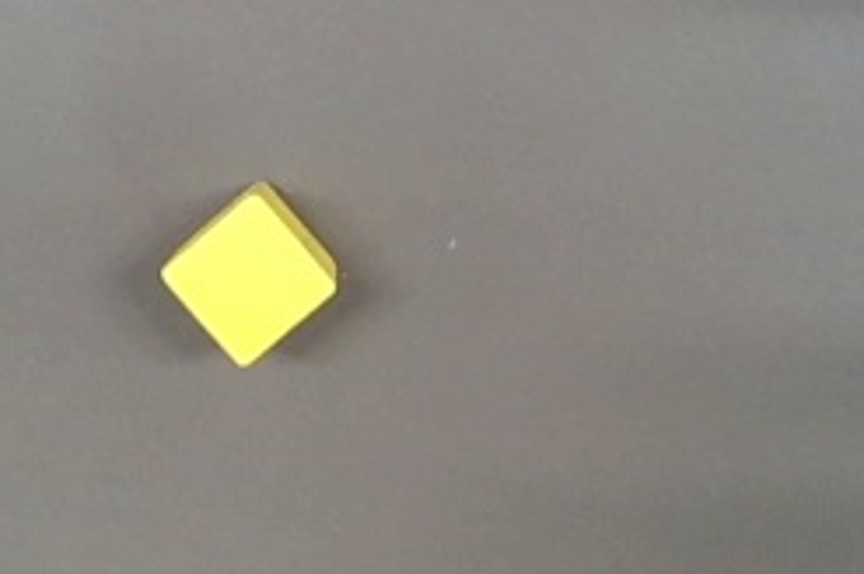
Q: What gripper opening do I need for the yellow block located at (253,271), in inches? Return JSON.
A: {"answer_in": 2.1}
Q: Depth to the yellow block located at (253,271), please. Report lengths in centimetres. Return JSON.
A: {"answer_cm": 51.2}
